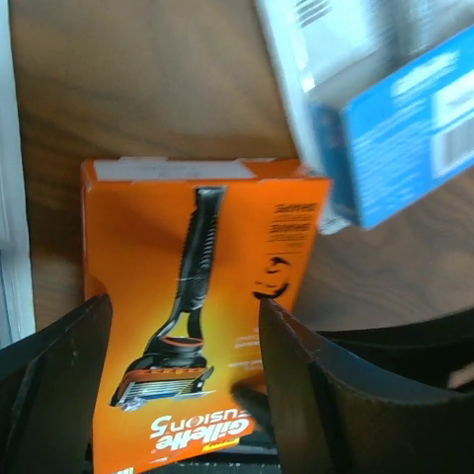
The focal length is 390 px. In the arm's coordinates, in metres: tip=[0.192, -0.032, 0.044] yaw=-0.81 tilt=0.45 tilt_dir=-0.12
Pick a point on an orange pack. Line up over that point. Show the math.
Orange pack: at (191, 241)
Going straight down, the gripper lands at: (173, 284)
Error right in the picture ≈ 0.007 m
Error up in the picture ≈ 0.019 m
Picture right, in the arm's axes = (cos(yaw), sin(yaw)) = (cos(-0.81), sin(-0.81)) = (0.689, -0.724)
Picture up, in the arm's axes = (-sin(yaw), cos(yaw)) = (0.724, 0.689)
Move = error right × picture right + error up × picture up = 0.007 × (0.689, -0.724) + 0.019 × (0.724, 0.689) = (0.019, 0.008) m
Goal = tip + move = (0.192, -0.032) + (0.019, 0.008) = (0.211, -0.024) m
Length of the move = √(0.019² + 0.008²) = 0.021 m
Lined up to begin with (within 0.02 m)? 0.021 ≥ 0.02, so no
